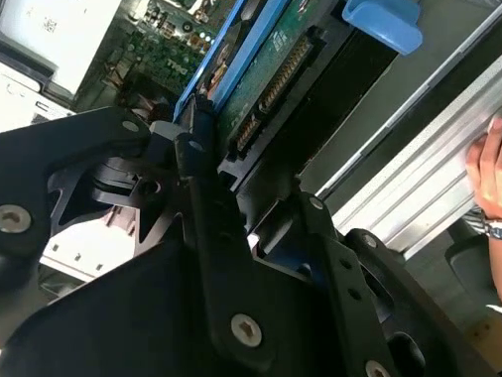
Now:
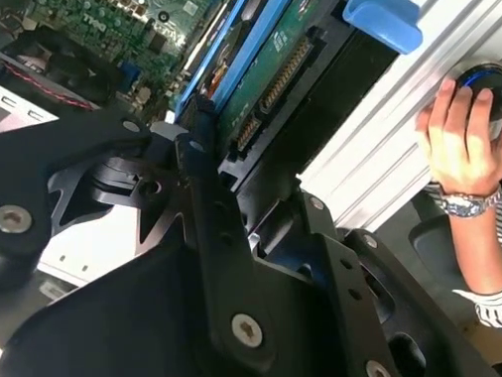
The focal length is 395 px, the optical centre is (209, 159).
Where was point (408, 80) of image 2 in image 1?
[459, 118]
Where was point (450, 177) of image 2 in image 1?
[496, 205]
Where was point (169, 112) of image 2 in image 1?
hidden
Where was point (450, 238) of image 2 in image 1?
[487, 258]
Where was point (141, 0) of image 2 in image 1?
hidden
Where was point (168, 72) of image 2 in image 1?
hidden
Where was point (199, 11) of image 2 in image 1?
hidden
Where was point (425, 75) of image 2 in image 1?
[475, 113]
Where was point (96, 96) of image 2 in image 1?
hidden
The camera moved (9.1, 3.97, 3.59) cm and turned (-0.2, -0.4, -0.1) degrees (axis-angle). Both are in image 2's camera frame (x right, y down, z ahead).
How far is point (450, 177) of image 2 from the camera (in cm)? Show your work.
Match in image 1: (496, 205)
Lens distortion: too large to triangulate
Estimated depth ≈ 47.8 cm
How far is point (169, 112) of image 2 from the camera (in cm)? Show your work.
Match in image 1: hidden, so can't triangulate
Estimated depth ≈ 46.7 cm
